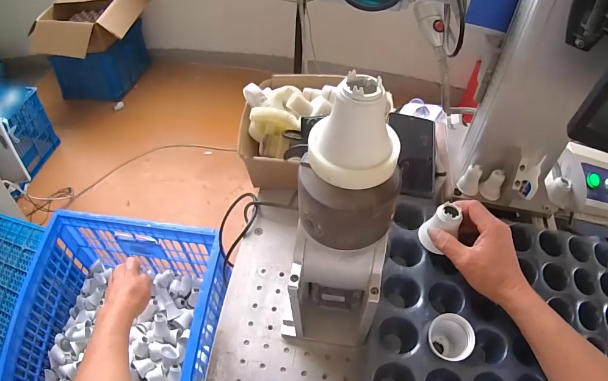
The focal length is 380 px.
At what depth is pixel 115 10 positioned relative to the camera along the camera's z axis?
1703 mm

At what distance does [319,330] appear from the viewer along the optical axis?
0.416m

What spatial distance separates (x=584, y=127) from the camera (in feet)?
0.978

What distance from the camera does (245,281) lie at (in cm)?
47.1

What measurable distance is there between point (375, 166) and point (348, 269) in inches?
4.49

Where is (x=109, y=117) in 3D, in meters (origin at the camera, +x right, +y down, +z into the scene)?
(-1.194, -0.448, 2.022)

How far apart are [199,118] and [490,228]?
6.032 ft

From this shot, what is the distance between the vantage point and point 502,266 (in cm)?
36.2

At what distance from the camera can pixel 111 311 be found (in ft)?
1.259

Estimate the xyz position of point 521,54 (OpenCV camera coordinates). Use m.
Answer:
(0.241, -0.165, 0.359)

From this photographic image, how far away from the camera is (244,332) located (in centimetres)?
42.8

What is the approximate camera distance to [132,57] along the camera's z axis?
81.38 inches

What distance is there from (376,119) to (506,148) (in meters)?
0.341

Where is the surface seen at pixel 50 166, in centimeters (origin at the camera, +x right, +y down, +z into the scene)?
(-142.2, -16.3, 172.0)

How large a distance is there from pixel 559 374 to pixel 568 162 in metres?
0.395

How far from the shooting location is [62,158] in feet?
5.806
